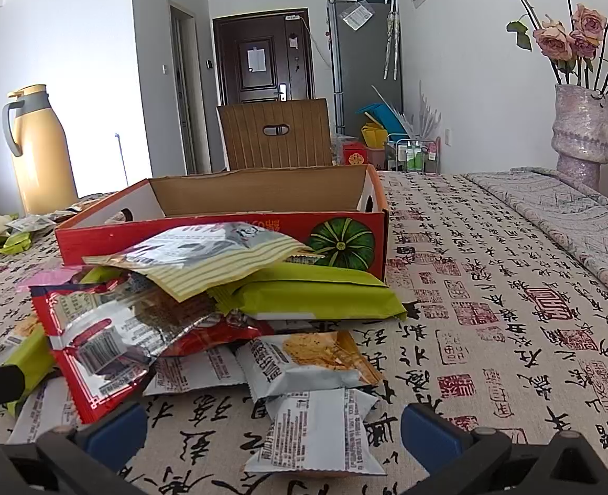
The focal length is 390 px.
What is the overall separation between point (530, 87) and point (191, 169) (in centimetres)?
335.9

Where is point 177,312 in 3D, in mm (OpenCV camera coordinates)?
(-75, 37, 221)

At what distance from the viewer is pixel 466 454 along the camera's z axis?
2.74 inches

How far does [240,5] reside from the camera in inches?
164.88

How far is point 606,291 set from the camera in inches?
12.38

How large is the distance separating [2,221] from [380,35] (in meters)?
3.050

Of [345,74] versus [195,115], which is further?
[195,115]

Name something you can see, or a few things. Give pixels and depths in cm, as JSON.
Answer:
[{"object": "tablecloth", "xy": [510, 302], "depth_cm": 30.6}, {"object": "white packet", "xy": [319, 434], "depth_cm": 16.2}]

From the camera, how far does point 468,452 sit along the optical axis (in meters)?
0.071

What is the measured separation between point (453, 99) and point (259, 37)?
11.349 ft

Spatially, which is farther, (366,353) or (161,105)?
(161,105)

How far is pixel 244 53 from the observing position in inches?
176.18

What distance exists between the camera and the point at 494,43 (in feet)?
3.980

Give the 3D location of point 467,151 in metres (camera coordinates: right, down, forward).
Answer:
(0.753, -0.464, 1.661)

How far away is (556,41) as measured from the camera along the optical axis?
0.481 metres

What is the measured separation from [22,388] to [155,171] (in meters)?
3.038

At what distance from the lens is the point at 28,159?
0.683 metres

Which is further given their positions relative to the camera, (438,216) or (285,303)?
(438,216)
